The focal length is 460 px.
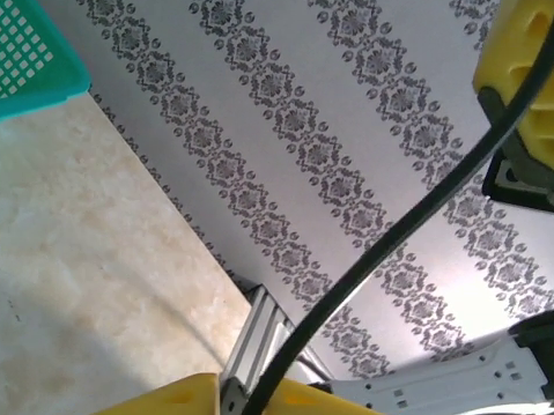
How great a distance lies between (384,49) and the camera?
2.007 feet

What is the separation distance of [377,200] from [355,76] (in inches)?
7.04

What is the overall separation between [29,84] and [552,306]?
2.467 ft

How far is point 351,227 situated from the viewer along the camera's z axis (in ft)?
2.321

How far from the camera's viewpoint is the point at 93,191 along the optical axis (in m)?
0.537

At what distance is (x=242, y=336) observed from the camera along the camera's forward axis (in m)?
0.646

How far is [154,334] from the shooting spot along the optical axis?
1.643 feet

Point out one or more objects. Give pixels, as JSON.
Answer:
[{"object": "black cable", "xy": [381, 251]}]

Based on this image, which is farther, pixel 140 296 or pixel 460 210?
pixel 460 210

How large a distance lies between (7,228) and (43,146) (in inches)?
5.21

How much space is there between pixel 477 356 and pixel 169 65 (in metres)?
0.546

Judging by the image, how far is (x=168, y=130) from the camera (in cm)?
70.8

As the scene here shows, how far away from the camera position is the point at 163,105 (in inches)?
27.36

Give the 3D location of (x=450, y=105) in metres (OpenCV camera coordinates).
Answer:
(0.225, -0.132, 0.622)

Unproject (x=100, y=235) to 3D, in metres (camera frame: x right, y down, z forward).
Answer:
(-0.204, 0.032, 0.509)

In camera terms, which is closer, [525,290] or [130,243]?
[130,243]

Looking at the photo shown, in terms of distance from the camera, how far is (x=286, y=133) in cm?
67.6

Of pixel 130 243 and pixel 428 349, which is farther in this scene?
pixel 428 349
